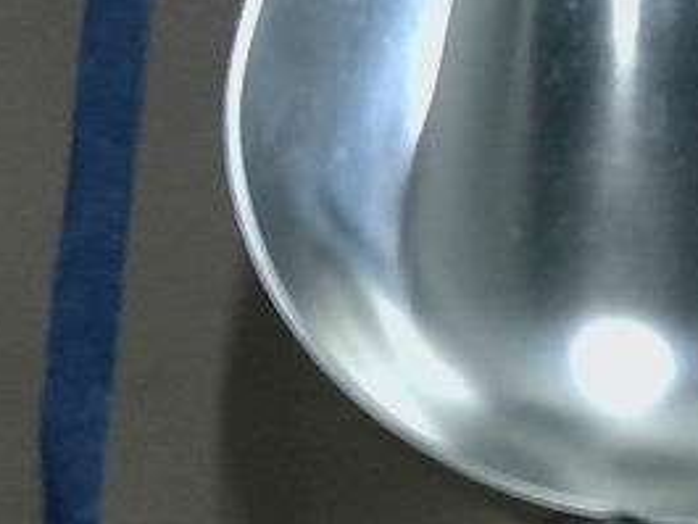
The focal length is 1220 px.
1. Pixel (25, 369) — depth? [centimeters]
about 17.7 cm
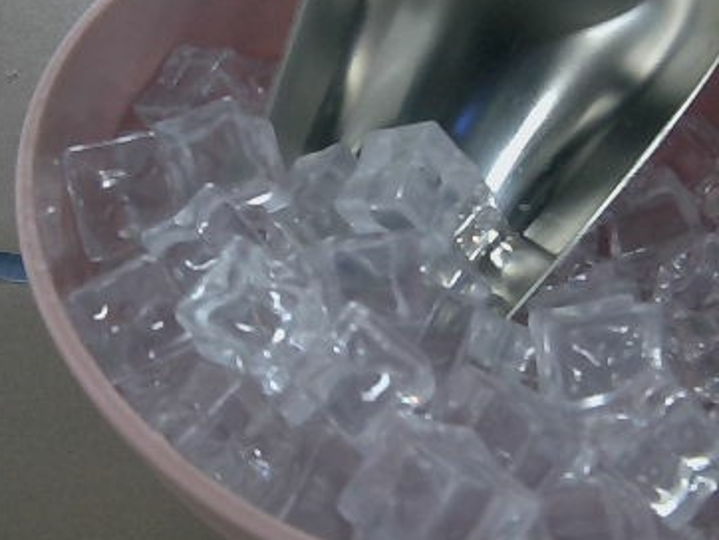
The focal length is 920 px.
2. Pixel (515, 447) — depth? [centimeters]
about 18.7 cm
